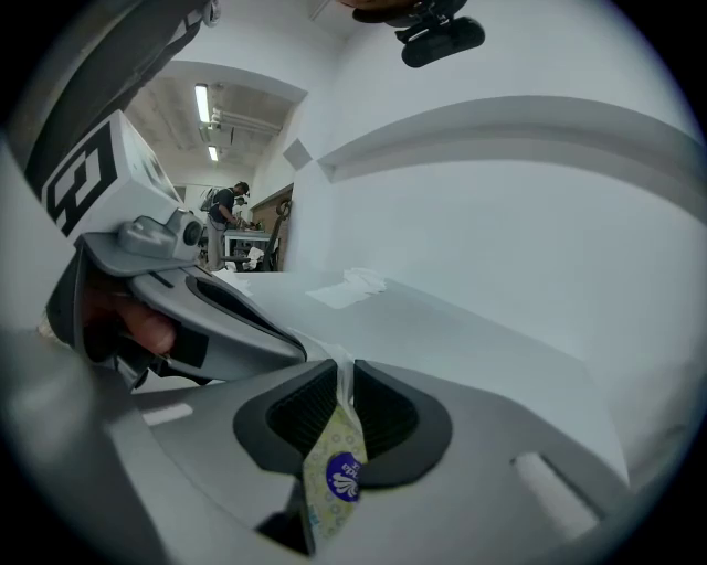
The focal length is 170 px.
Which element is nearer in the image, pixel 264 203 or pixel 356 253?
pixel 356 253

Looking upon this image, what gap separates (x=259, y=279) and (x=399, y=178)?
2.706 ft

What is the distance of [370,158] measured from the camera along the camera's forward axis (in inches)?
36.48

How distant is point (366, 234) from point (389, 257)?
0.24 meters

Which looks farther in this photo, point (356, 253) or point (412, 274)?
point (356, 253)

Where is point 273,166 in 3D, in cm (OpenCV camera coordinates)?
(-148.3, -214.6, 259.4)

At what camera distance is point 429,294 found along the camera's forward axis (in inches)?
27.96

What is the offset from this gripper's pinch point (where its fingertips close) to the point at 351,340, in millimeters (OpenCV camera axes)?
(6, 60, 196)

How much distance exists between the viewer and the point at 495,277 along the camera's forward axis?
0.49m

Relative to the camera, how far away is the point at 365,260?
3.376 ft

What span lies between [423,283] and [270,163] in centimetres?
381.2

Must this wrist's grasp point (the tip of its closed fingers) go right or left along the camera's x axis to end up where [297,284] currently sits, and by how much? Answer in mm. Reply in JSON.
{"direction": "left", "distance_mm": 177}

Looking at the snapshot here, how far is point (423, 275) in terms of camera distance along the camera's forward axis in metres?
0.73

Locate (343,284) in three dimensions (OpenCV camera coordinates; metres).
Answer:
(-0.036, 0.014, 0.613)

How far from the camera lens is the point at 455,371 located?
0.26m

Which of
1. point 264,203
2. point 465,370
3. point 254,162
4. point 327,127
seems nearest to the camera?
point 465,370

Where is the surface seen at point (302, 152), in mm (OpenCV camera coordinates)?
(-411, -1042, 1135)

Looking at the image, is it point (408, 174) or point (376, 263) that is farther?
point (376, 263)

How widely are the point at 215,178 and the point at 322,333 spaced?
22.866 ft

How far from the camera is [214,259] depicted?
242.2 cm

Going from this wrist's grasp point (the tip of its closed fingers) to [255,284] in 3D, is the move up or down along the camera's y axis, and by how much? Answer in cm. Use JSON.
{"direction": "up", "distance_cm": 4.1}

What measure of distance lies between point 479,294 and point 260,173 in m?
5.27

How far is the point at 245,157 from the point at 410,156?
19.218 feet

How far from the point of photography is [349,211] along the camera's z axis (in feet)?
3.68

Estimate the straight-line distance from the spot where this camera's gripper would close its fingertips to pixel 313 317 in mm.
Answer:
265

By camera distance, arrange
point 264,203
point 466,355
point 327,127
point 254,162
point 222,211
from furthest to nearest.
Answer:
1. point 254,162
2. point 264,203
3. point 222,211
4. point 327,127
5. point 466,355

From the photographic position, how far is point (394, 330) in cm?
36.4
